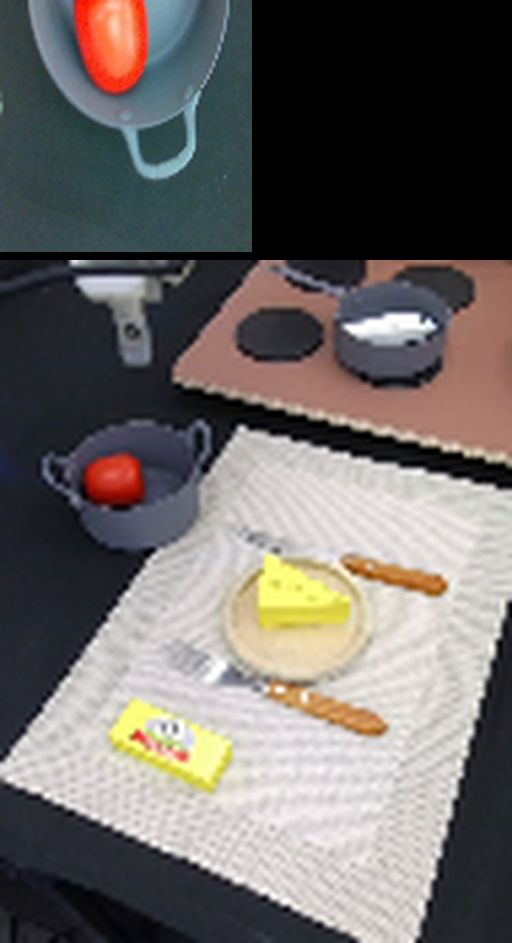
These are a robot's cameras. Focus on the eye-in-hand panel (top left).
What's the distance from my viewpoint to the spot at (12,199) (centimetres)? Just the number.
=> 29.5
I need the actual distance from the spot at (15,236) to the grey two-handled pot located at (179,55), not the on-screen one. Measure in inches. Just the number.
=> 7.2
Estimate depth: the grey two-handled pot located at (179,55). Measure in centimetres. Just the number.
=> 23.8
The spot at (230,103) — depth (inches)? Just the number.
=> 10.0
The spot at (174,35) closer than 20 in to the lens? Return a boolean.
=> True
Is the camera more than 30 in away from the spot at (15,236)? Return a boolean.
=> False
